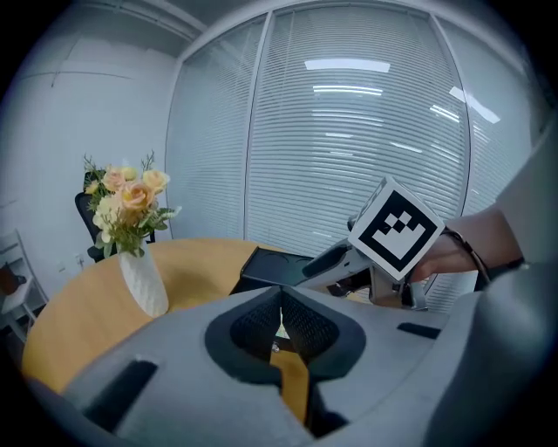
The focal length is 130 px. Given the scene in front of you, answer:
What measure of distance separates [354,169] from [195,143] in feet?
3.518

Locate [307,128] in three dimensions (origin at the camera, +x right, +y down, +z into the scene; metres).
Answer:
(0.128, -0.427, 0.517)

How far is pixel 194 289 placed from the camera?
31.1cm

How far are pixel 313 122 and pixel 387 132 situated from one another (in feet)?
1.059

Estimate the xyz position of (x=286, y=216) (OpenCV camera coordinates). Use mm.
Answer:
(37, -34, 673)

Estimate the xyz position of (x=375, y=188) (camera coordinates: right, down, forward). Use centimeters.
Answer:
(40.0, -14.4, 46.8)

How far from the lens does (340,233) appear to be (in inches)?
22.84

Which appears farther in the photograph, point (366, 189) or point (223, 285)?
point (366, 189)

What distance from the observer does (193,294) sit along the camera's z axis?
29.4cm

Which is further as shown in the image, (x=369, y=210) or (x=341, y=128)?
(x=341, y=128)

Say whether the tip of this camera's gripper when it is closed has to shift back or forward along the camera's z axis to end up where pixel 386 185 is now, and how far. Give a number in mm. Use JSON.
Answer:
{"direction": "back", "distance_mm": 22}

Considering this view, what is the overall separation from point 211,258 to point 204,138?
83.9 cm

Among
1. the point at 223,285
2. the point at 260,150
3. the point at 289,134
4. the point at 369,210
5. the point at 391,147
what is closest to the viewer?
the point at 369,210

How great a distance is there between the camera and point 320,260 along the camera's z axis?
8.93 inches

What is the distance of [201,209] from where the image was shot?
3.075ft

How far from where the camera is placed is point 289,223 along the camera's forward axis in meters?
0.679

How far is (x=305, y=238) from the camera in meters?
0.660

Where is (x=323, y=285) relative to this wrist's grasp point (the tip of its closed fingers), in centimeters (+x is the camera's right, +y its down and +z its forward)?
(4.5, 2.2, 3.3)

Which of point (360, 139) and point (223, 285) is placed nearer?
point (223, 285)

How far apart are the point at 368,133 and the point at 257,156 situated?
1.758ft

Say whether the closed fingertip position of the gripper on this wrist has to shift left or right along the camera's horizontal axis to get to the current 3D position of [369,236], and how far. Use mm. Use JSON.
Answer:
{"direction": "right", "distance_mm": 70}

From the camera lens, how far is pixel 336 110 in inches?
17.48

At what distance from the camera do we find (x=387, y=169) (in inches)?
16.88

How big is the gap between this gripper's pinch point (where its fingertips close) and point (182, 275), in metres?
0.413

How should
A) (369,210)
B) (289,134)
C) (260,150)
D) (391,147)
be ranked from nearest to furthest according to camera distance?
(369,210) < (391,147) < (289,134) < (260,150)

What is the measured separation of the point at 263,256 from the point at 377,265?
33.2 centimetres

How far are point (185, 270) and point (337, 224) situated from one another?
63.8cm
